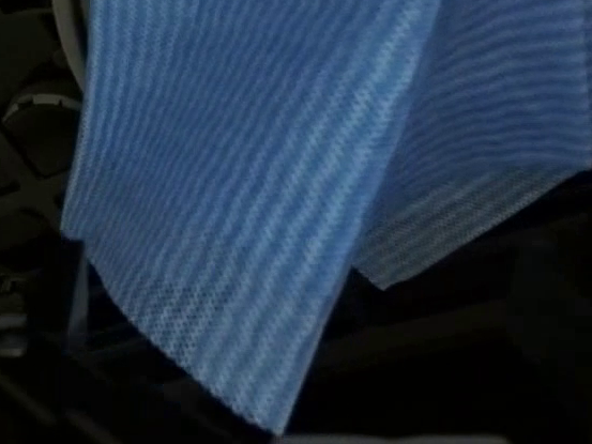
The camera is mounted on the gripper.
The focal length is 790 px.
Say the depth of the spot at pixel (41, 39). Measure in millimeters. Around 298 millimeters.
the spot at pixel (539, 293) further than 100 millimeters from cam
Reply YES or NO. YES
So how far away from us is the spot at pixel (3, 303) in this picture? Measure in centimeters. I'd say 37.6 centimeters.
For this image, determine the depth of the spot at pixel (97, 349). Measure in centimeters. It's about 38.7 centimeters away.
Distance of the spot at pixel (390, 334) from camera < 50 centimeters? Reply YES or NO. YES
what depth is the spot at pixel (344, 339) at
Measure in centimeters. It's about 37.3 centimeters away.
